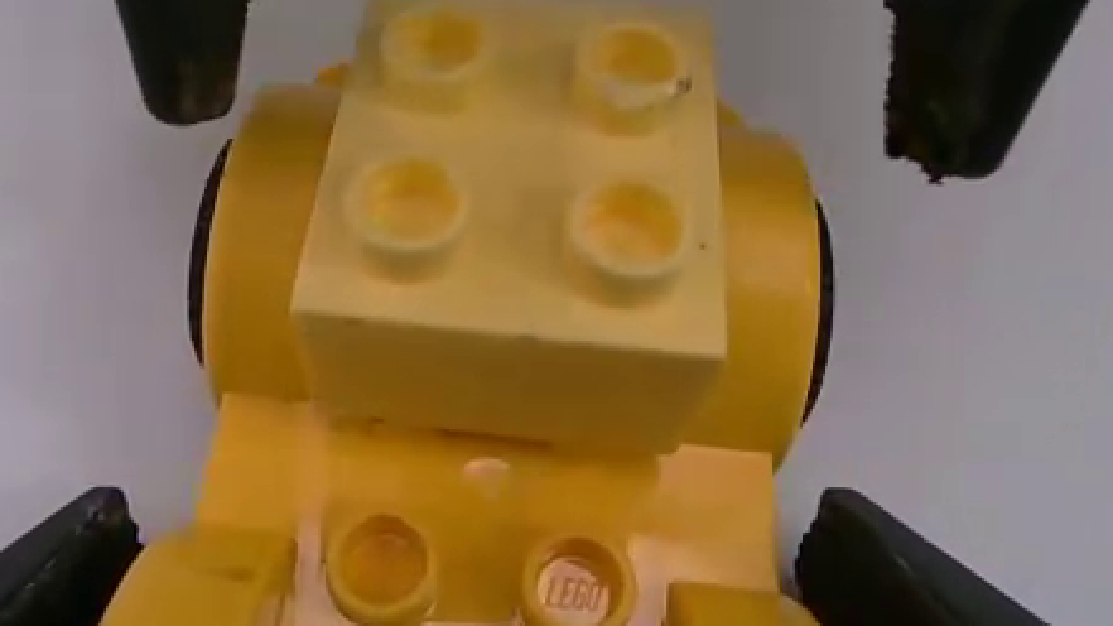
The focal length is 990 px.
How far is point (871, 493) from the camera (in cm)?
10.9
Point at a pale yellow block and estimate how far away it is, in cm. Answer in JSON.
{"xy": [508, 230], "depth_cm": 7.8}
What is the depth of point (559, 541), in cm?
8.2
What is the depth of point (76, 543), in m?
0.080
